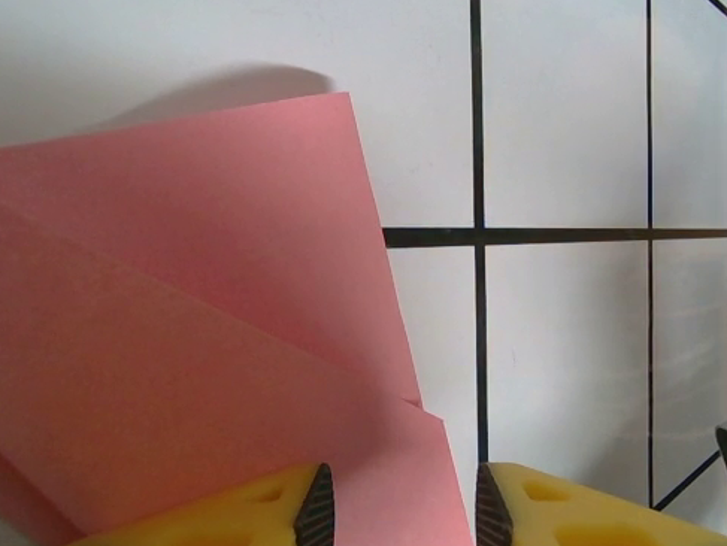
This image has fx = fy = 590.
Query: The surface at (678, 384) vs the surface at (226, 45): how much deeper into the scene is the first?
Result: 0.133 metres
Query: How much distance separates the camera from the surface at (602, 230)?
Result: 0.174 metres
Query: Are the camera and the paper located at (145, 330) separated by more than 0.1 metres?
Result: no
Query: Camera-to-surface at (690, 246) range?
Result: 0.229 metres
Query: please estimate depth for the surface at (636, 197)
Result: 0.191 metres
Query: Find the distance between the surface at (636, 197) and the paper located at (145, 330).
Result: 0.167 metres
